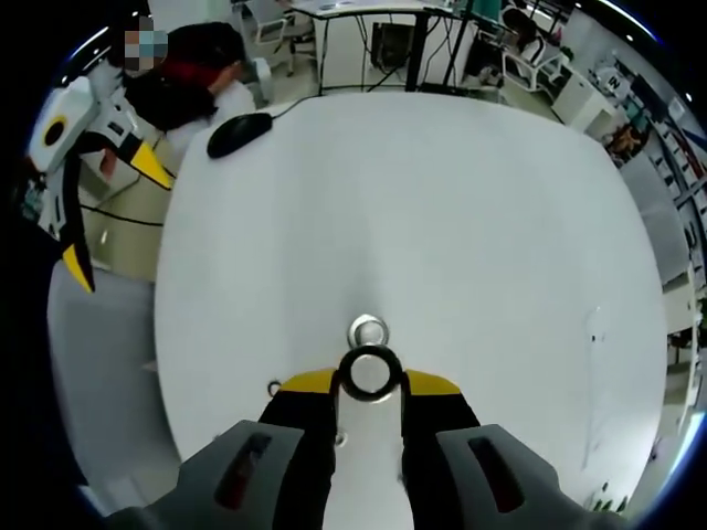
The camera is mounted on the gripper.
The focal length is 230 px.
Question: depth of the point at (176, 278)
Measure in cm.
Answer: 22.1

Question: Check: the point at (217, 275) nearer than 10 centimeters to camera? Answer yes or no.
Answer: No

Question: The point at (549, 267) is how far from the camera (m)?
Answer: 0.233

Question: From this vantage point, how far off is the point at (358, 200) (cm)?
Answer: 25.2

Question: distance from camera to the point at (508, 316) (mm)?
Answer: 215

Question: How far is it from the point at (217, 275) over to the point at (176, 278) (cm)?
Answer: 6.7

